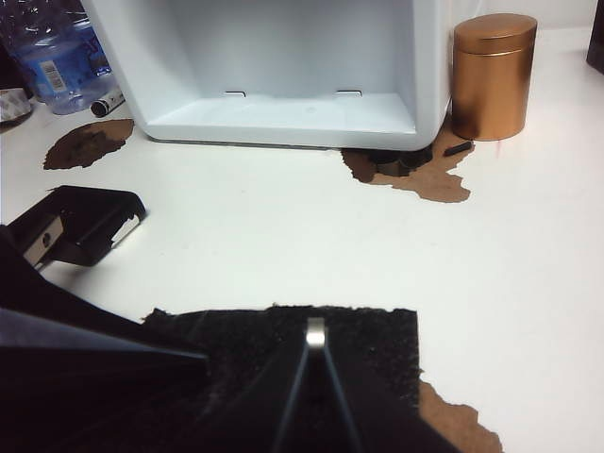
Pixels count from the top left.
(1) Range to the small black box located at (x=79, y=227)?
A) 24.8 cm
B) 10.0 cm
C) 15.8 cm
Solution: A)
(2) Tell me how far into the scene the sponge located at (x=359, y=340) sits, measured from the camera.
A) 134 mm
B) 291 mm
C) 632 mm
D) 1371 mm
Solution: A)
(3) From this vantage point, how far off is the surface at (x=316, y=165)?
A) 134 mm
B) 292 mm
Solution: B)
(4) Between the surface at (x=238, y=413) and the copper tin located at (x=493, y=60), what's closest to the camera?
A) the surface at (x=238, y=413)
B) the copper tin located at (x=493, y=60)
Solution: A)
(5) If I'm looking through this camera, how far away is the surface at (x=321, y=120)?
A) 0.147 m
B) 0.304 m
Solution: B)
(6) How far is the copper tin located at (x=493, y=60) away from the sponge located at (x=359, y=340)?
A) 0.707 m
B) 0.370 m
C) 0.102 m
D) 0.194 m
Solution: D)
